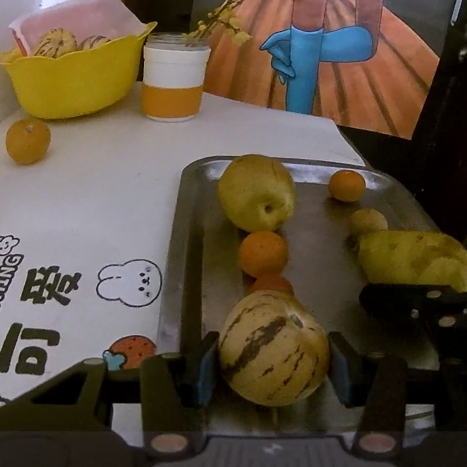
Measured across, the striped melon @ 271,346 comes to 0.04 m.
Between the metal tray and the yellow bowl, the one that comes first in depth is the metal tray.
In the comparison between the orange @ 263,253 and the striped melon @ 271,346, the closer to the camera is the striped melon.
